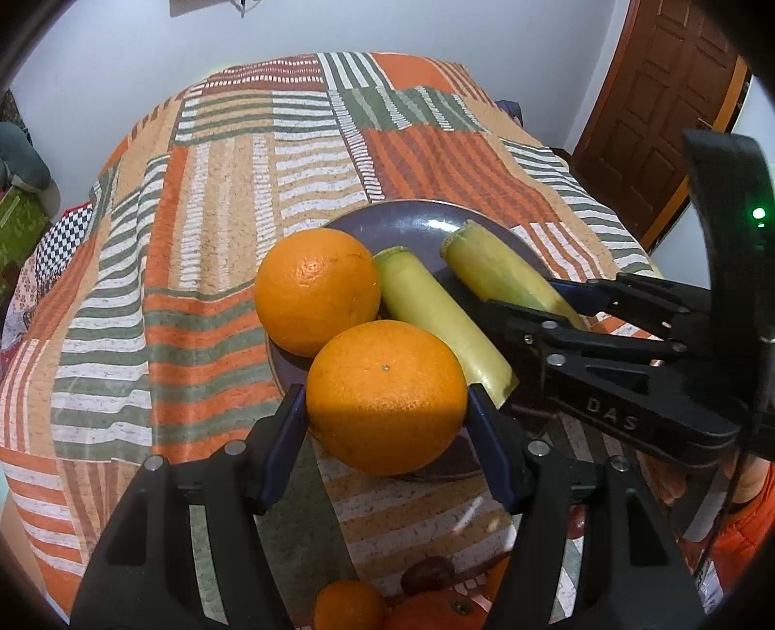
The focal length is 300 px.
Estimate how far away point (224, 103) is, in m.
0.258
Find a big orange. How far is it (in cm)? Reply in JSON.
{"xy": [318, 281], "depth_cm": 13.0}
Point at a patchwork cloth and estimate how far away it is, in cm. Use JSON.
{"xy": [141, 355], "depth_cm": 15.6}
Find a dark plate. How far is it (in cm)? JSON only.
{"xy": [415, 224], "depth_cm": 21.5}
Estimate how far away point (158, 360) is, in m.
0.141
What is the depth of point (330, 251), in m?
0.134
